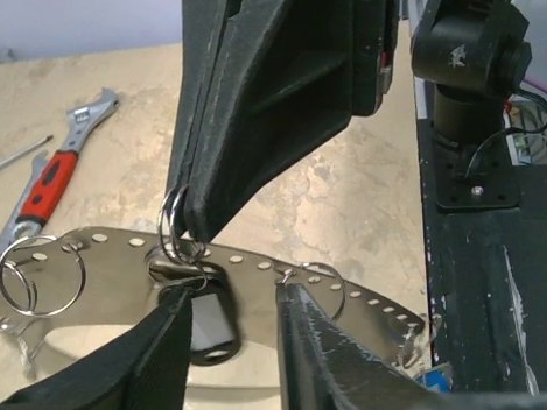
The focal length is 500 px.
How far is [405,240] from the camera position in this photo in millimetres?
442

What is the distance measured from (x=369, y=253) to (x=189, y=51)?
333 mm

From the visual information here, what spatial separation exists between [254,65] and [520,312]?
329 mm

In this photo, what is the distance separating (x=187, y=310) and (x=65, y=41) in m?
0.825

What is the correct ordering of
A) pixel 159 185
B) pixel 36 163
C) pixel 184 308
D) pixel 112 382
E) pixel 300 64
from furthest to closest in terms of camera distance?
pixel 36 163, pixel 159 185, pixel 300 64, pixel 184 308, pixel 112 382

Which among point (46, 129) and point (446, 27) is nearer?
point (446, 27)

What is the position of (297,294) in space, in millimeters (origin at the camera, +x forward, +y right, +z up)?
(144, 7, -26)

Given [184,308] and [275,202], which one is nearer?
[184,308]

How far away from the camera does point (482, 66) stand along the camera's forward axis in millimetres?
387

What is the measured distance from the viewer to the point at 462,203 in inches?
17.62

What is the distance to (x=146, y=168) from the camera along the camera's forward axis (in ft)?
1.876

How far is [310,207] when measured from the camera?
0.487 metres

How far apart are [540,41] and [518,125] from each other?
0.491ft

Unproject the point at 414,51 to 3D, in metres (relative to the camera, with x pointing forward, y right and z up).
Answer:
(0.417, 0.117, 0.127)

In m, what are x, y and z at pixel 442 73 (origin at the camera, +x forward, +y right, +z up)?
(0.412, 0.138, 0.107)

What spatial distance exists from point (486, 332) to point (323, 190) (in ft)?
0.657

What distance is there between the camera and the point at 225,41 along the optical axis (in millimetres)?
134

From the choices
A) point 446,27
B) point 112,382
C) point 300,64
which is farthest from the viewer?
point 446,27

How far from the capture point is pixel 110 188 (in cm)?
56.1

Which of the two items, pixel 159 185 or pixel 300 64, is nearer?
pixel 300 64

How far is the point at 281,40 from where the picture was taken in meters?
0.143

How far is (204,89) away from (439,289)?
325 millimetres

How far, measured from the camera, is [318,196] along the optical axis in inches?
19.43
